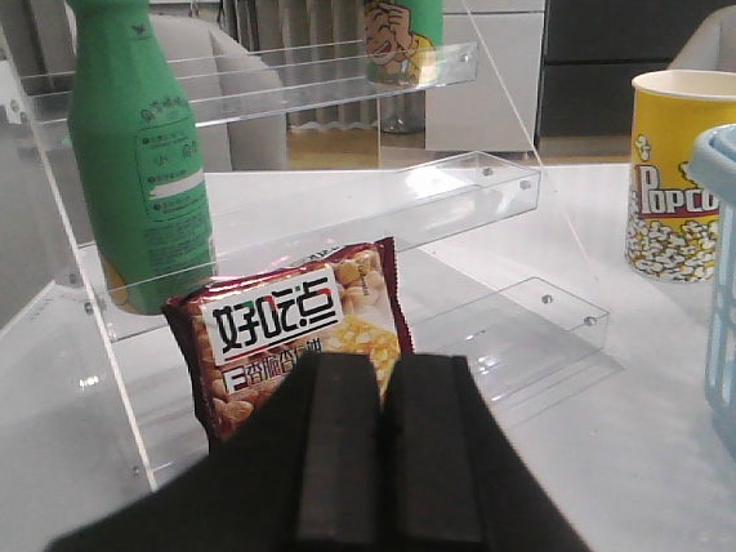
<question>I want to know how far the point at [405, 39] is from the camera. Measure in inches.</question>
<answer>19 inches.</answer>
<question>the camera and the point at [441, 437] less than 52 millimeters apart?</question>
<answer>No.</answer>
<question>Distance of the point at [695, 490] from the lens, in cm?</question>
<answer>37 centimeters.</answer>
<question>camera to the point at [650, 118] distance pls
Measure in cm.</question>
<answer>55 centimeters.</answer>
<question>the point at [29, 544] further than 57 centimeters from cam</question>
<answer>No.</answer>
